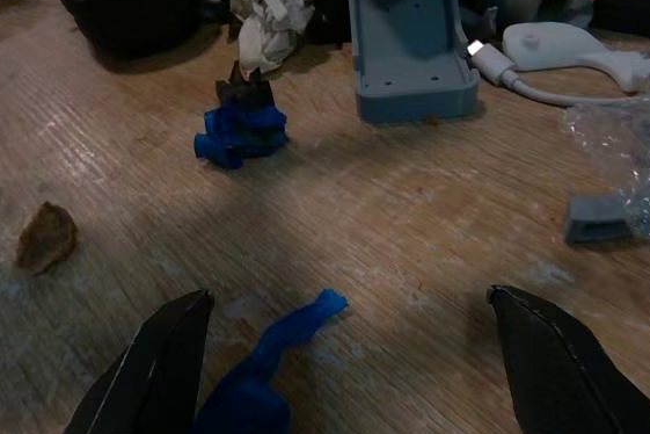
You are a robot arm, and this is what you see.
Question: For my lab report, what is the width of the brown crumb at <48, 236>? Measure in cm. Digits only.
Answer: 1.7

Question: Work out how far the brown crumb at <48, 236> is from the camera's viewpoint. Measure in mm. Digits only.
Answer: 154

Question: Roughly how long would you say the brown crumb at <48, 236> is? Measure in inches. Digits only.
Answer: 1.0

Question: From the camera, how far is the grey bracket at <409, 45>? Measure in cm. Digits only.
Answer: 19.5

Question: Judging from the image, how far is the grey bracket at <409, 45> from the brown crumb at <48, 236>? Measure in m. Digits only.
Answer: 0.156

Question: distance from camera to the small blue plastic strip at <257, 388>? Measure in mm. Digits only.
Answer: 105

